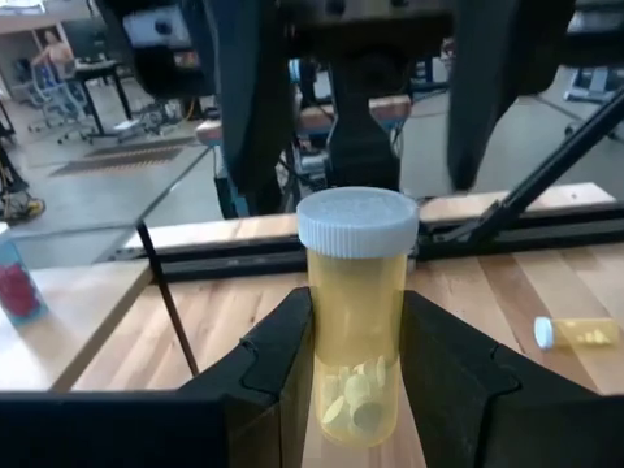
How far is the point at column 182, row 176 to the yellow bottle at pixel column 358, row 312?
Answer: 3.65 meters
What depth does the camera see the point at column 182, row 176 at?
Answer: 3.54 meters
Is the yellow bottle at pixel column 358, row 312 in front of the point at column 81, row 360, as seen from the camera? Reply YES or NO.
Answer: YES
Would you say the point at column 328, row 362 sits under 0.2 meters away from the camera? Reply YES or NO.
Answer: YES
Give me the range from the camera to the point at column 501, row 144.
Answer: 3.18 meters
